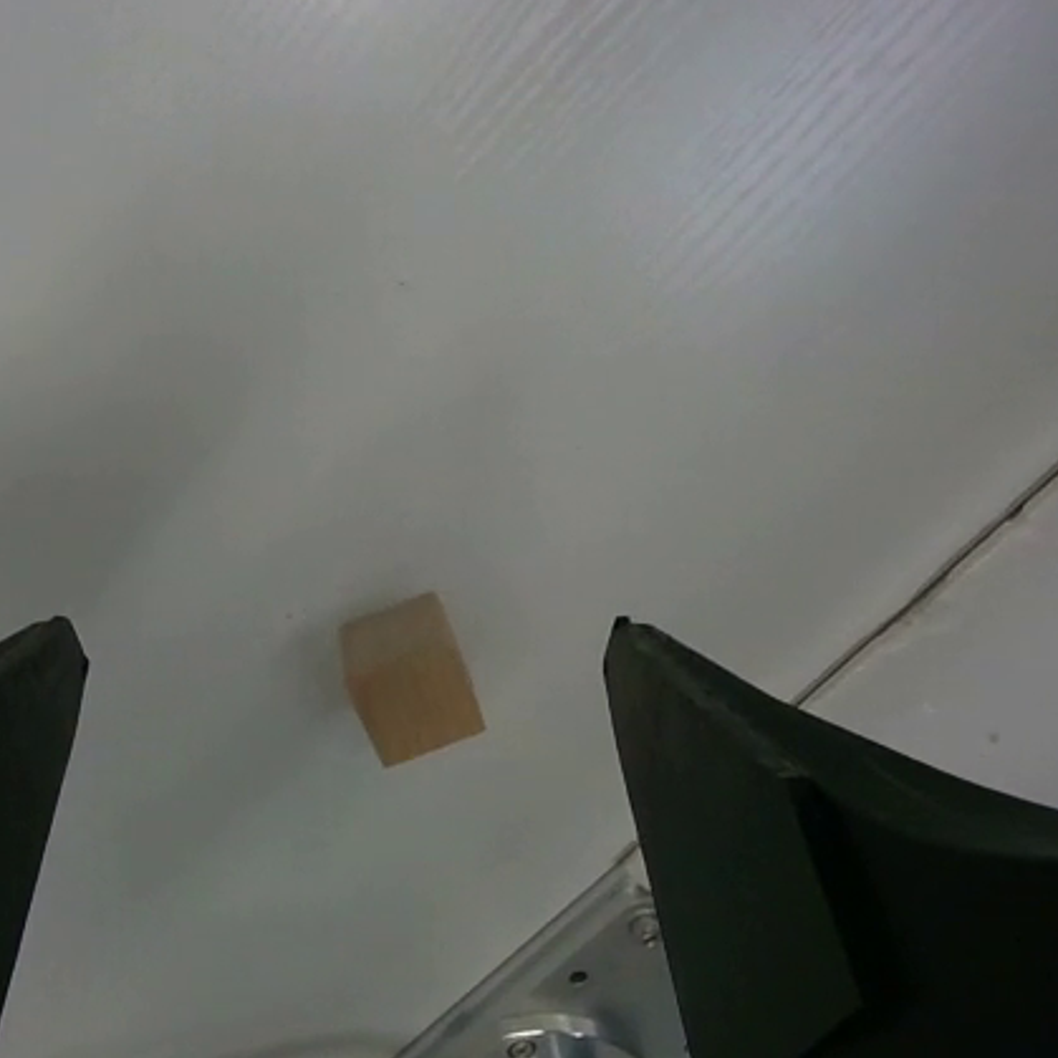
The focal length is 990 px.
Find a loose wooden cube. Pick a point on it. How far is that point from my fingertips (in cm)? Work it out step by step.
Where the fingertips would meet: pixel (338, 641), depth ~ 14.9 cm
Loose wooden cube: pixel (410, 680), depth ~ 25.3 cm
Forward = object depth - fingertip depth = 25.3 - 14.9 = 10.4 cm
Right of the fingertips ~ 1.4 cm
Down from the fingertips ~ 2.3 cm
Distance = sqrt(forward**2 + right**2 + down**2) = sqrt(10.4**2 + 1.4**2 + 2.3**2) = 10.7 cm
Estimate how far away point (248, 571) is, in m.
0.268
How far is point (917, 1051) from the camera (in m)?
0.068
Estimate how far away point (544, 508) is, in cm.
26.8
